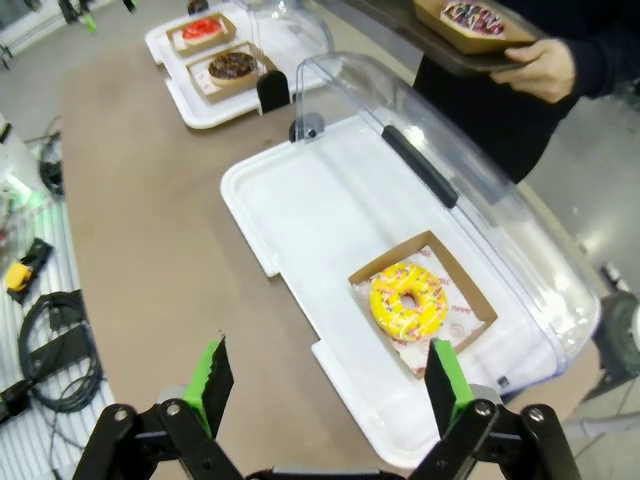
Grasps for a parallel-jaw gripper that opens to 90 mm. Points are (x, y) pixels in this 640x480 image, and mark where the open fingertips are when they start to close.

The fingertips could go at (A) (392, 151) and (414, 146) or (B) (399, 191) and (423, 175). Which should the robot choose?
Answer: A

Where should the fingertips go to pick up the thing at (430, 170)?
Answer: [[422, 193], [440, 168]]

